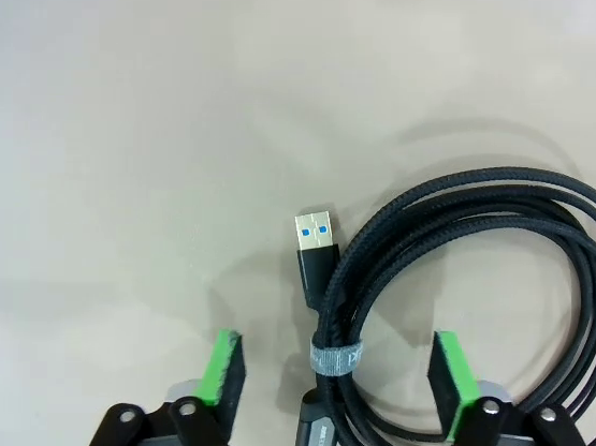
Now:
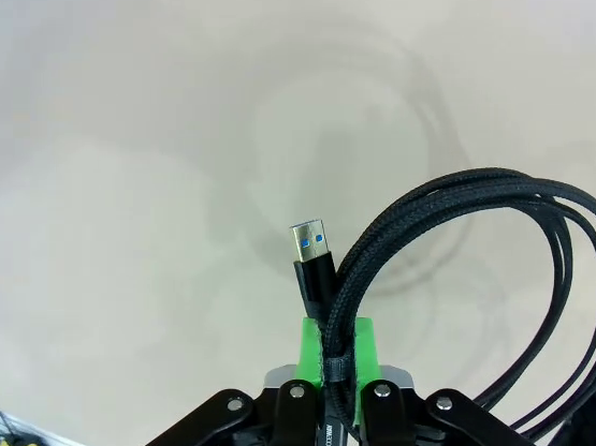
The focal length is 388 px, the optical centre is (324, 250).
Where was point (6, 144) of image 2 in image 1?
out of view
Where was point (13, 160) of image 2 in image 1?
out of view
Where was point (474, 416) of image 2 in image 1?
on the gripper
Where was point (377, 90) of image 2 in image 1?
[360, 10]
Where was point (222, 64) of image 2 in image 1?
out of view
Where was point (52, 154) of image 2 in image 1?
out of view
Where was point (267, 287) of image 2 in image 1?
[160, 322]
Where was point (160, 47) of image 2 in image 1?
out of view
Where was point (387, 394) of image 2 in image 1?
on the gripper
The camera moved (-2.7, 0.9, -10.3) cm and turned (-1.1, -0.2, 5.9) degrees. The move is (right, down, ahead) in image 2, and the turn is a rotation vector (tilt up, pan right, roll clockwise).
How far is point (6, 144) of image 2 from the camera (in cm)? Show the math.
In image 1: out of view, so can't triangulate
Depth ≈ 20.6 cm
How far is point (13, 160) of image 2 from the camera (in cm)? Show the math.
In image 1: out of view, so can't triangulate
Depth ≈ 21.1 cm
